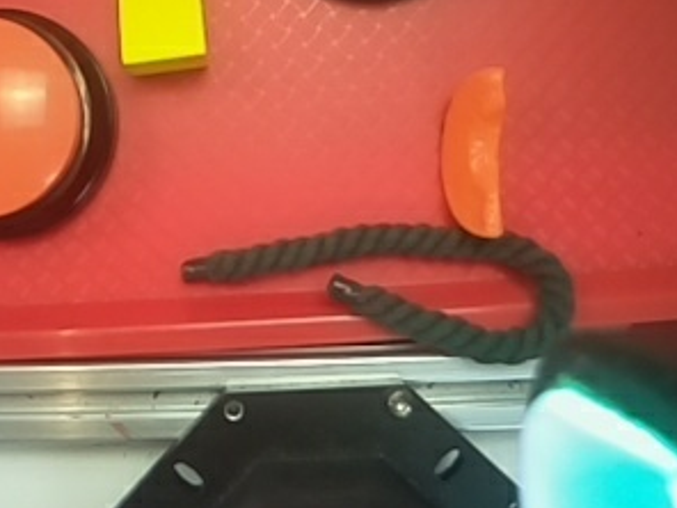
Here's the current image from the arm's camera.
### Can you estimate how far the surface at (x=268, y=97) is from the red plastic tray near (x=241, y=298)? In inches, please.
roughly 3.0 in

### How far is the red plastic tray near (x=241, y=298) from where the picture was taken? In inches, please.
Its depth is about 11.0 in.

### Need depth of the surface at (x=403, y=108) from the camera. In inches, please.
The surface at (x=403, y=108) sits about 11.3 in away.

